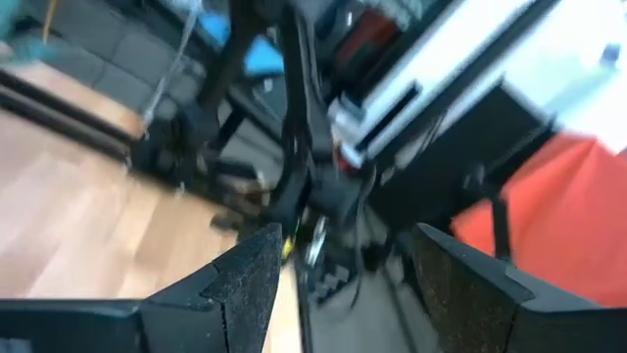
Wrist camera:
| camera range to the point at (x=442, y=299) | 0.08 m |
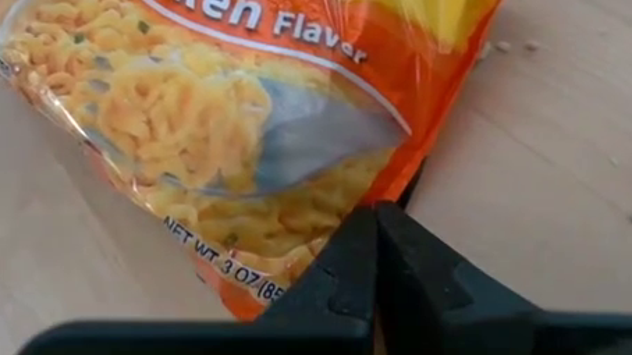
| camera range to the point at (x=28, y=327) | 0.10 m |
